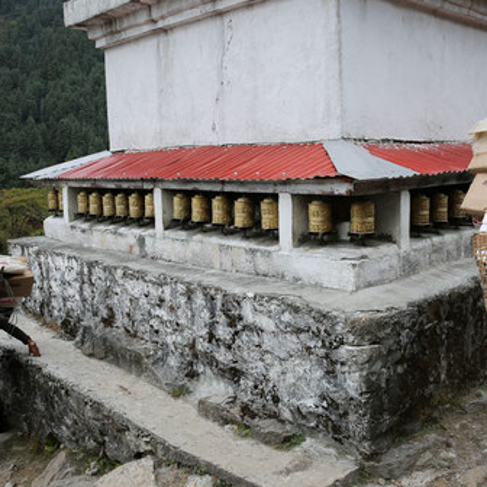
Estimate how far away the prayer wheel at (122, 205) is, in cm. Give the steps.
Edges: (121, 192), (122, 218)
Real size ≈ 27.5 cm
Apparent size = √((122 − 121)² + (218 − 192)²) = 26 px
Focal length ≈ 560 px
Distance = focal length × real size ÷ apparent size = 560 × 27.5 ÷ 26 = 592.3 cm
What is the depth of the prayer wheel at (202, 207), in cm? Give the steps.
Edges: (200, 194), (200, 224)
Real size ≈ 25.9 cm
Apparent size = 224 − 194 = 30 px
Distance = focal length × real size ÷ apparent size = 560 × 25.9 ÷ 30 = 483.5 cm
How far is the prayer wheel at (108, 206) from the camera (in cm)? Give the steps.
Edges: (108, 192), (108, 217)
Real size ≈ 27.5 cm
Apparent size = 217 − 192 = 25 px
Distance = focal length × real size ÷ apparent size = 560 × 27.5 ÷ 25 = 616.0 cm
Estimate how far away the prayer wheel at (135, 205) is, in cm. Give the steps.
Edges: (135, 191), (136, 219)
Real size ≈ 28.0 cm
Apparent size = √((136 − 135)² + (219 − 191)²) = 28 px
Distance = focal length × real size ÷ apparent size = 560 × 28.0 ÷ 28 = 560.0 cm
